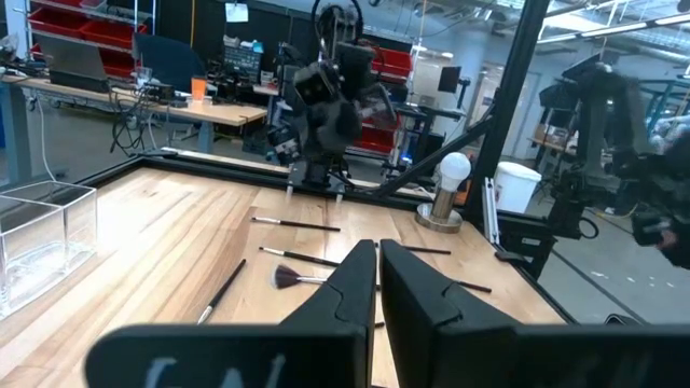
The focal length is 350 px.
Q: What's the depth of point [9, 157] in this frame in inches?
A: 89.4 inches
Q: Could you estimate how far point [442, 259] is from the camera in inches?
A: 23.1 inches
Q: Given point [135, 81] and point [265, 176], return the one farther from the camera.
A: Point [135, 81]
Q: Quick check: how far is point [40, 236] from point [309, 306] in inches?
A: 15.4 inches
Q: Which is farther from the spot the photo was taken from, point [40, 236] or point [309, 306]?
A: Point [40, 236]
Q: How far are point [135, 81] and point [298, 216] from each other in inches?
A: 78.5 inches
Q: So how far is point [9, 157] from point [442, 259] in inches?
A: 115.7 inches
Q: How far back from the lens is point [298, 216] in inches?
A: 25.2 inches
